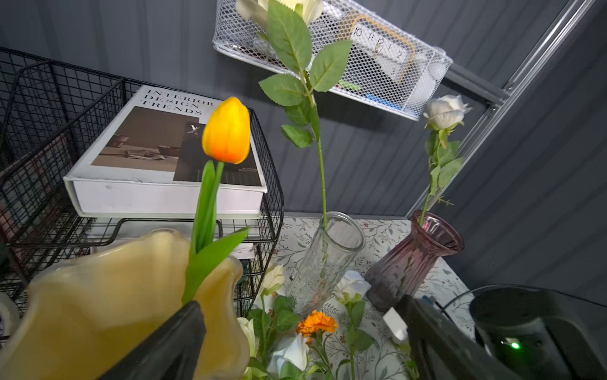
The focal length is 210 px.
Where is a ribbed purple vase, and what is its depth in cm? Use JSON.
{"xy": [397, 275], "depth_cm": 43.7}
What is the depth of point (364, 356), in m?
0.39
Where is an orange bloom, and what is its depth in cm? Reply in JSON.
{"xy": [319, 321], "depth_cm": 36.9}
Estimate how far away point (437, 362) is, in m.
0.08
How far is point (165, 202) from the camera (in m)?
0.22
